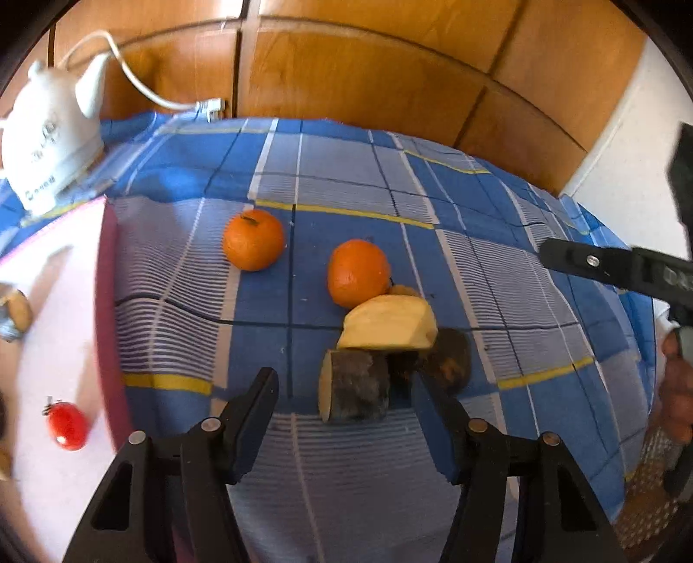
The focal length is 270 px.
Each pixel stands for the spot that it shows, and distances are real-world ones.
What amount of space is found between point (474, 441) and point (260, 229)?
148mm

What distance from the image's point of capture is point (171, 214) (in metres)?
0.173

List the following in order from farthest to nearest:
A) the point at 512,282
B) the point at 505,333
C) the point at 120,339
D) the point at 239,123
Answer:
the point at 239,123
the point at 512,282
the point at 505,333
the point at 120,339

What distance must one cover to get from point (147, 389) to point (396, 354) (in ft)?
0.429

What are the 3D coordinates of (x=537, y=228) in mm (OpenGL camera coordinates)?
(273, 104, -291)

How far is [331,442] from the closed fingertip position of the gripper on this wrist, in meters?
0.039

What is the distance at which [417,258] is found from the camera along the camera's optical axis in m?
0.211

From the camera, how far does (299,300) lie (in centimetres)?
16.4

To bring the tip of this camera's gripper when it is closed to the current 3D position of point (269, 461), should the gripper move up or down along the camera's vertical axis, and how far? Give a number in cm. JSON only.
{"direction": "down", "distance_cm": 4.3}

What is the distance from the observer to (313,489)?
0.106 m

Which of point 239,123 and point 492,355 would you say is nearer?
point 492,355

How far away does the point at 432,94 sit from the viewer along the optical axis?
0.318 meters

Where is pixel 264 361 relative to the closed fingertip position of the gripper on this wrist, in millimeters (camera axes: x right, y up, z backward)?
(-43, 2, -8)

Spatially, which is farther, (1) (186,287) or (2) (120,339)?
(1) (186,287)

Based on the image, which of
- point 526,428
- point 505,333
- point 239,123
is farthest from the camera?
point 239,123

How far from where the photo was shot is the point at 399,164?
29.5cm

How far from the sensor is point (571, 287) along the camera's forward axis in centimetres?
25.5

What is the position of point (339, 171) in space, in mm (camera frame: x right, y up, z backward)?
(-5, 137, -255)

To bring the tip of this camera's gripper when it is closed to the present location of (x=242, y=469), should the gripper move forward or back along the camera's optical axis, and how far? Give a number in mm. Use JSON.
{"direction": "back", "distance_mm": 67}

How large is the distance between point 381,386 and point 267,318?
0.079 m

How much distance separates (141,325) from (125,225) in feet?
0.344

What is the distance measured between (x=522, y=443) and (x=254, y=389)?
96 millimetres

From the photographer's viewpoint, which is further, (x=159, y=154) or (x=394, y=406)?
(x=159, y=154)

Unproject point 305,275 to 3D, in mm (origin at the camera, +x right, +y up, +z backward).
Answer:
(-26, 18, -176)

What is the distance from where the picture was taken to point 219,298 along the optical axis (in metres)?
0.151

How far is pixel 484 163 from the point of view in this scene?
403 mm

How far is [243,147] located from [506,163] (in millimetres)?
512
